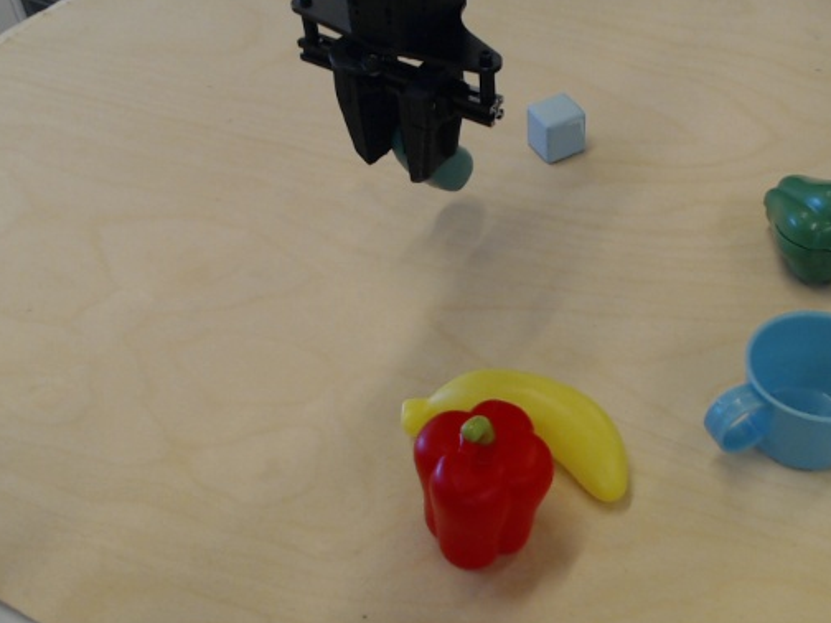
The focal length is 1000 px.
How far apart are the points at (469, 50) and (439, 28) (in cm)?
2.0
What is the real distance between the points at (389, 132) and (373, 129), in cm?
1.4
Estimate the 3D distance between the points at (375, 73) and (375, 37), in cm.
2.6
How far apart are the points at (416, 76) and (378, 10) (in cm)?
3.6
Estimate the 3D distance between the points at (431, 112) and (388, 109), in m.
0.049
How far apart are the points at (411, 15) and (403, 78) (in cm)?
3.2
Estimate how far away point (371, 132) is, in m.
0.453
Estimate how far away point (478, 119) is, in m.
0.413
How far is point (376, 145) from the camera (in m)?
0.461
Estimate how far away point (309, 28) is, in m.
0.437
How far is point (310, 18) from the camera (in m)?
0.425
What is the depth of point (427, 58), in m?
0.399
